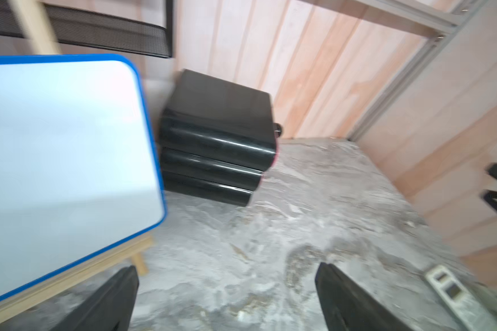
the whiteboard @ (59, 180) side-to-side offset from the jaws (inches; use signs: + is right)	-6.0
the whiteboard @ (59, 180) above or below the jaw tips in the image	above
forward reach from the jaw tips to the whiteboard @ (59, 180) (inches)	3.4
